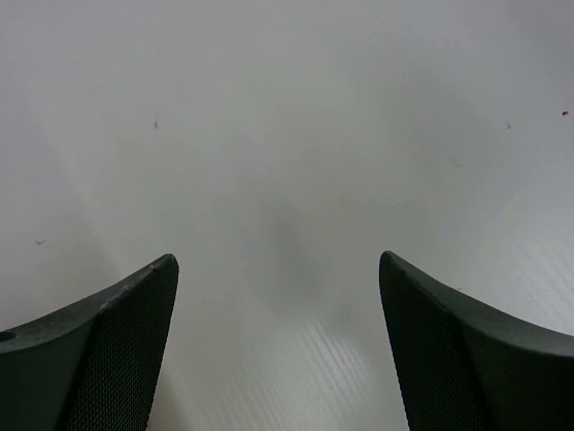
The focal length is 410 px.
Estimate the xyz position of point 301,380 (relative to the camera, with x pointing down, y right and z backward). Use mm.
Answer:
(101, 9, -247)

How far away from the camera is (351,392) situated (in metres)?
0.239

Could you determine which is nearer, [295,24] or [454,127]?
[454,127]

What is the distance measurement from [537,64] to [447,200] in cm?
9.3

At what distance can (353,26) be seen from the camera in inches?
10.26

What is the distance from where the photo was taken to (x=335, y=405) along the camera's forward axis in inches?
9.49

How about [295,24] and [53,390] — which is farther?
[295,24]

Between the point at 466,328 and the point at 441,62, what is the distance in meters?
0.208

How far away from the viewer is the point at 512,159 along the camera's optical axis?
0.755 ft

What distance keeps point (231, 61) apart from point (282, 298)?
0.544ft

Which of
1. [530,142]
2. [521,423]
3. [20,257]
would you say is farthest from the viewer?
[20,257]

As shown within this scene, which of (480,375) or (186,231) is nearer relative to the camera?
(480,375)

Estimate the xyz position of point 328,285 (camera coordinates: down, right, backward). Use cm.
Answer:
(4.3, 2.5, -24.9)

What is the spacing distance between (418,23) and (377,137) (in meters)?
0.077

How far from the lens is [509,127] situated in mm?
232

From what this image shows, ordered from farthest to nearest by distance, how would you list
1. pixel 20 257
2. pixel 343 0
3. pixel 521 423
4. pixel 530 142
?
pixel 20 257
pixel 343 0
pixel 530 142
pixel 521 423

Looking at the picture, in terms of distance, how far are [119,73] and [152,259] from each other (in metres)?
0.144

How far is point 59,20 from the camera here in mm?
324

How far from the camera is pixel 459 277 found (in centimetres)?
23.1

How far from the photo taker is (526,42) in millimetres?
234

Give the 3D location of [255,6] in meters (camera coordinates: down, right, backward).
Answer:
(-0.146, -0.023, -0.280)

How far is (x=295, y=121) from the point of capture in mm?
264

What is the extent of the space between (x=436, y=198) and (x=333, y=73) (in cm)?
10.2
